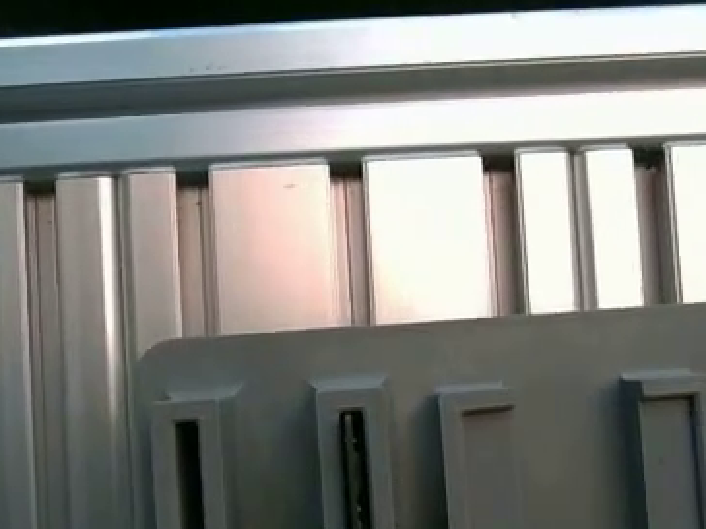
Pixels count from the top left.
Question: Checking: how far is the spot at pixel (105,248) from my camera right now? Answer in inches. Just the number.
Answer: 7.7

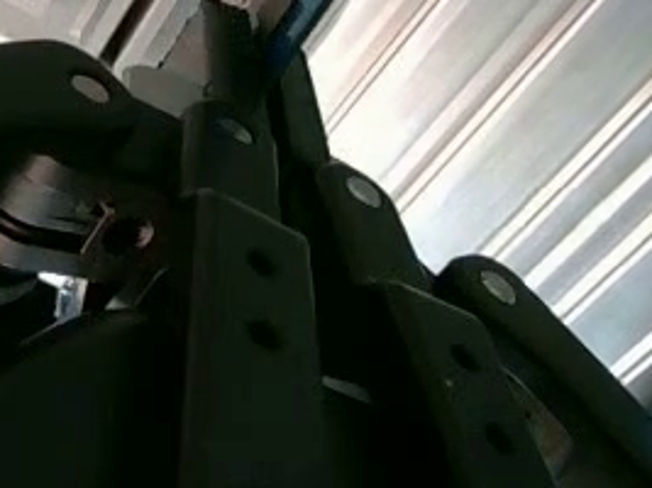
Question: Checking: how far is the spot at pixel (216,389) from my camera right now? Answer in inches. Just the number.
Answer: 3.1

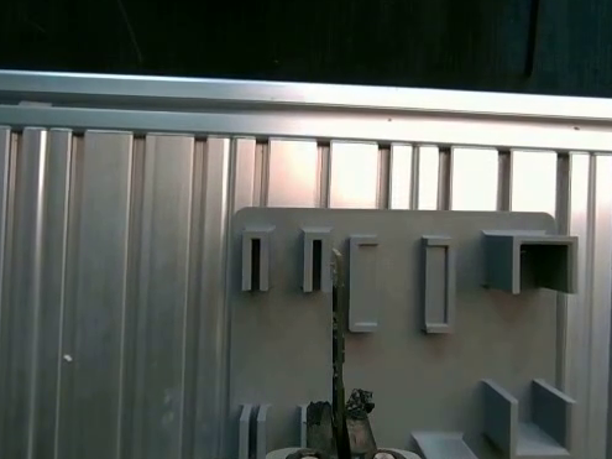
Question: Checking: how far is the spot at pixel (375,37) from my camera right now? Answer in inches. Just the number.
Answer: 43.9

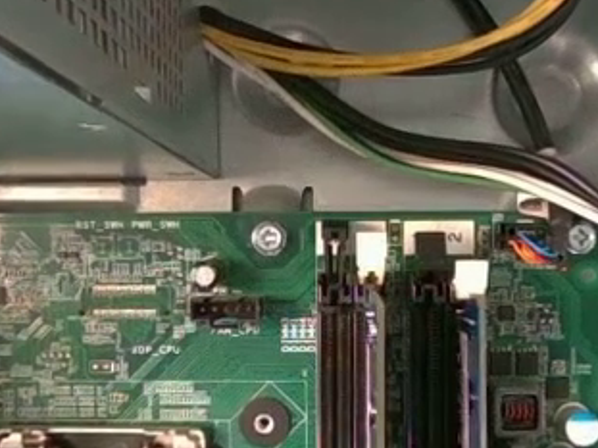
Question: Checking: how far is the spot at pixel (325,181) from my camera right now? Answer in inches. Just the number.
Answer: 7.4

